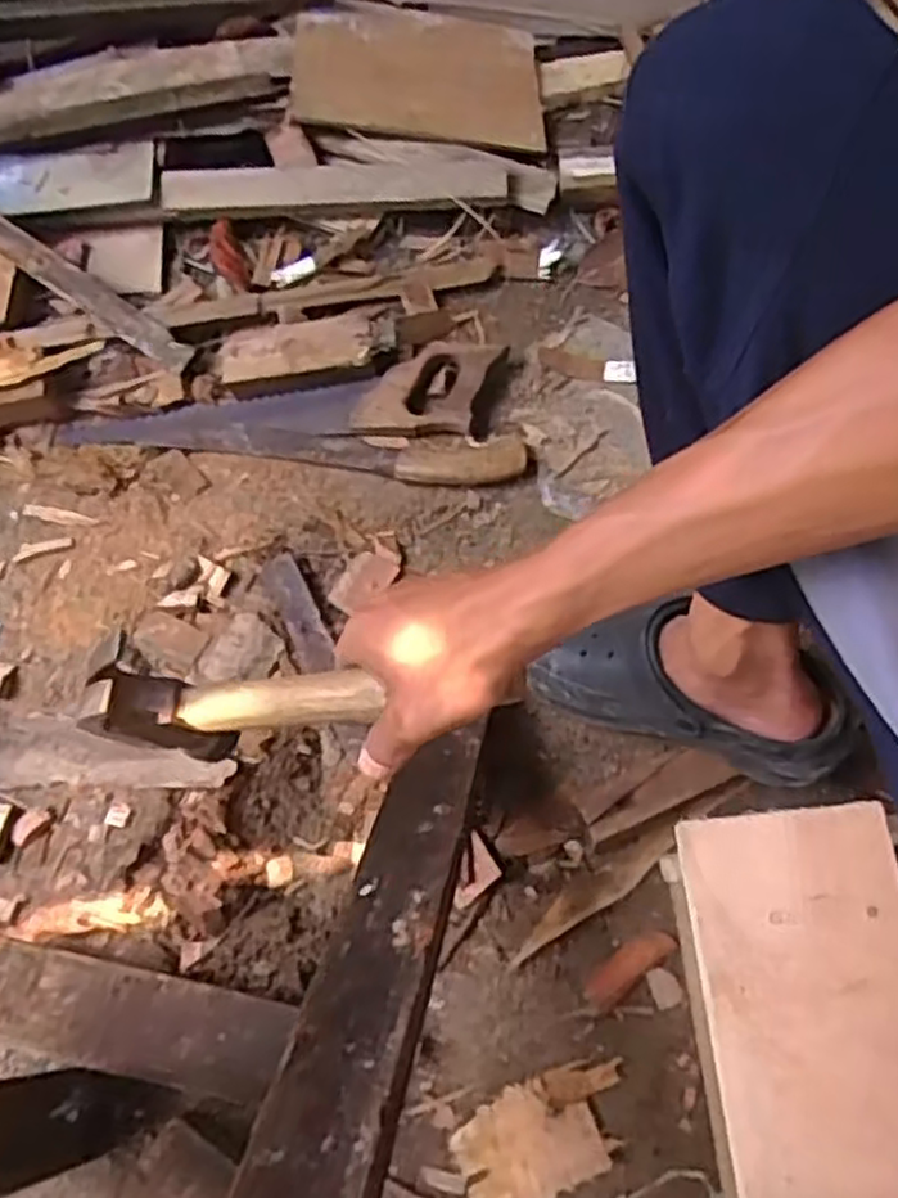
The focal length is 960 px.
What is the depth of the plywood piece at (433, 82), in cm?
103.8
